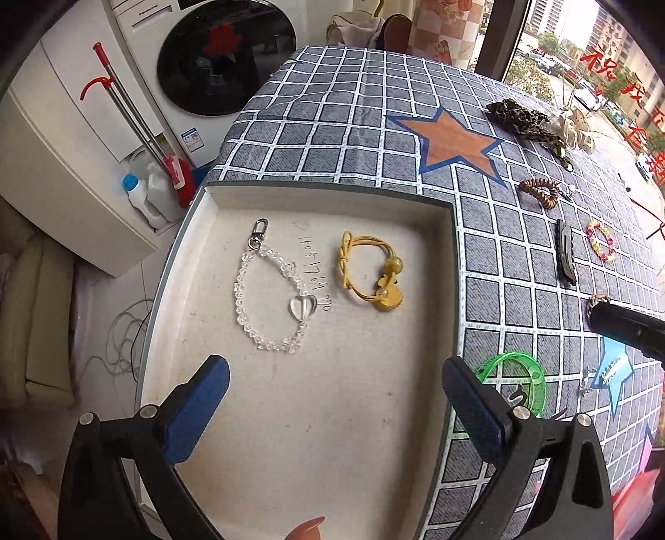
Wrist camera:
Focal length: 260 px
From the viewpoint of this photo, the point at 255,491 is 5.5 inches away.
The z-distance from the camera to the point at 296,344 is 6.9 inches.
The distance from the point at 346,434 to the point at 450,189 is 9.3 inches.
